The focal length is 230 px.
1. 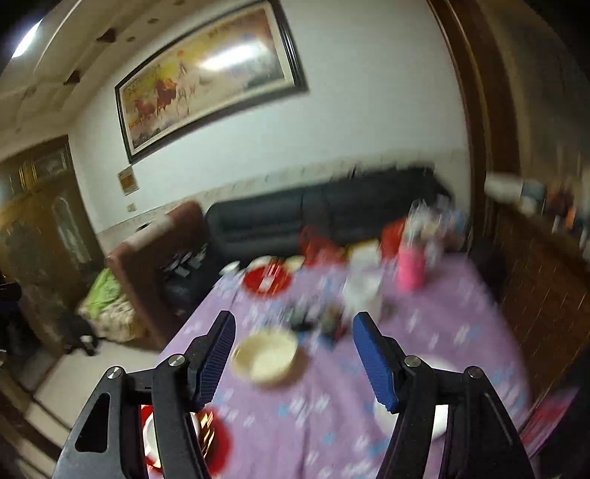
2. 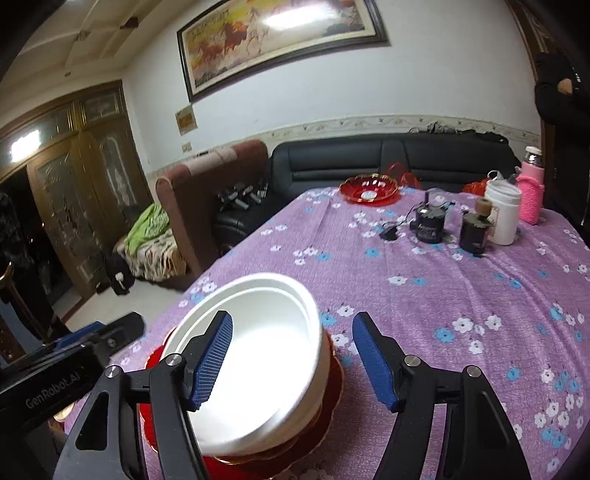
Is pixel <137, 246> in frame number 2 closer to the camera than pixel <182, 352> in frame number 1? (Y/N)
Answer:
N
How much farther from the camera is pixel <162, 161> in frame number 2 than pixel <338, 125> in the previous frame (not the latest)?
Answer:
3.1 feet
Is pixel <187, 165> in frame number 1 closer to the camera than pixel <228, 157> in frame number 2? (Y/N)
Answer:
N
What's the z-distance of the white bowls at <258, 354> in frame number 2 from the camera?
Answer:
0.6 feet
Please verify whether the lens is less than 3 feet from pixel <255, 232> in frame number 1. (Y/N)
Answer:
N
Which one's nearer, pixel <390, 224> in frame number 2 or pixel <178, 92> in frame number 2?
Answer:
pixel <390, 224> in frame number 2
